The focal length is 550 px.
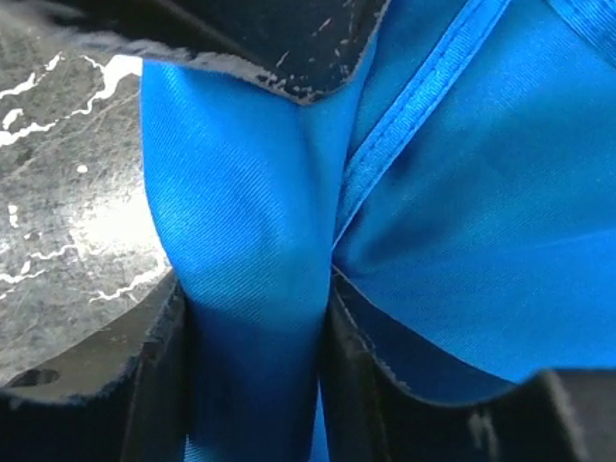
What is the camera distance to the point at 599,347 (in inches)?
6.31

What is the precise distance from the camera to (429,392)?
66 millimetres

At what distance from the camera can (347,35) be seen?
9.7 centimetres

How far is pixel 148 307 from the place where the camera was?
0.105 metres

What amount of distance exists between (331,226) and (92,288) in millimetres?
78

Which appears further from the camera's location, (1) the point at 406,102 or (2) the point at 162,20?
(1) the point at 406,102

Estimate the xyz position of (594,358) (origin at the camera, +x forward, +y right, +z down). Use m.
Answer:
(0.161, 0.079, 0.035)

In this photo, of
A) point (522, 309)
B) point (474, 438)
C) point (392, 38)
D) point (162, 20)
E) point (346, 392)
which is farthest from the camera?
point (522, 309)

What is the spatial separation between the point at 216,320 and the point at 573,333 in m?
0.102

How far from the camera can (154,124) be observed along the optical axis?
107 mm

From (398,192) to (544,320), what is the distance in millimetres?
55

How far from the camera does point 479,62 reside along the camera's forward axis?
0.449ft

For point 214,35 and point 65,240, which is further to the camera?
point 65,240

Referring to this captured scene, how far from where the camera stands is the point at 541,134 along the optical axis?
14.3 centimetres

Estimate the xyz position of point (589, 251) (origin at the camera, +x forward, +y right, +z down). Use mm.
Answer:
(152, 74, 5)

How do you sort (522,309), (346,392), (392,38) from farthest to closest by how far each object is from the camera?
(522,309)
(392,38)
(346,392)

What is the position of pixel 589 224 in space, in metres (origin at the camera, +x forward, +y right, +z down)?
(0.150, 0.073, -0.002)

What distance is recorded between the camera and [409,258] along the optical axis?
150mm

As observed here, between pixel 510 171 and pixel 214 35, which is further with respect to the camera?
pixel 510 171

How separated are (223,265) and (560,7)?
101 mm

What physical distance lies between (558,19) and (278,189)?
83 millimetres

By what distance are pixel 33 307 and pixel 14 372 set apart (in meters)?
0.024

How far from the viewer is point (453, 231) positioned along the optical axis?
14.8cm
